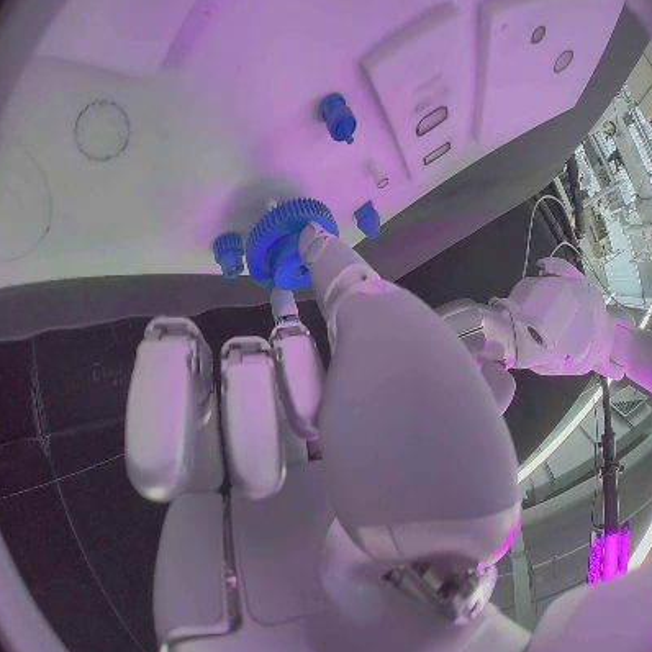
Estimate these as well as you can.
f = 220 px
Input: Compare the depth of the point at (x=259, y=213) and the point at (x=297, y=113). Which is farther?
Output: point at (x=259, y=213)
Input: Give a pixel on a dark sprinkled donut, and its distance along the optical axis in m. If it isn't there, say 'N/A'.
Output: N/A
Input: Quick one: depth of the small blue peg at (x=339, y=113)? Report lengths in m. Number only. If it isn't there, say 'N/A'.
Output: 0.086
